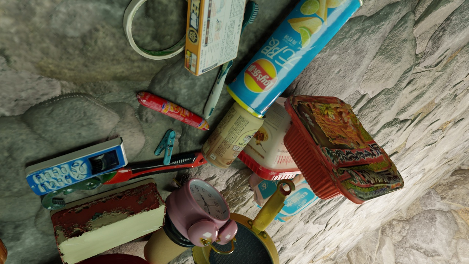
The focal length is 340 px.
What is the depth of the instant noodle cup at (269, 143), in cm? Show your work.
Edge pixels: (279, 97), (278, 179)
Real size across the line of sight ≈ 14.8 cm
Apparent size = √((279 − 278)² + (179 − 97)²) = 82 px
Distance from the camera = focal length × real size ÷ apparent size = 340 × 14.8 ÷ 82 = 61.4 cm
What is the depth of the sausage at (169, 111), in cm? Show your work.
Edge pixels: (136, 94), (208, 125)
Real size across the line of sight ≈ 11.5 cm
Apparent size = √((208 − 136)² + (125 − 94)²) = 78 px
Distance from the camera = focal length × real size ÷ apparent size = 340 × 11.5 ÷ 78 = 50.1 cm
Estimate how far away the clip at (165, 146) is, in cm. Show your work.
Edge pixels: (171, 129), (163, 164)
Real size across the line of sight ≈ 5.7 cm
Apparent size = √((171 − 163)² + (164 − 129)²) = 36 px
Distance from the camera = focal length × real size ÷ apparent size = 340 × 5.7 ÷ 36 = 53.8 cm
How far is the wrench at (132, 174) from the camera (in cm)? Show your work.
Edge pixels: (41, 203), (201, 154)
Real size across the line of sight ≈ 26.9 cm
Apparent size = √((201 − 41)² + (203 − 154)²) = 167 px
Distance from the camera = focal length × real size ÷ apparent size = 340 × 26.9 ÷ 167 = 54.8 cm
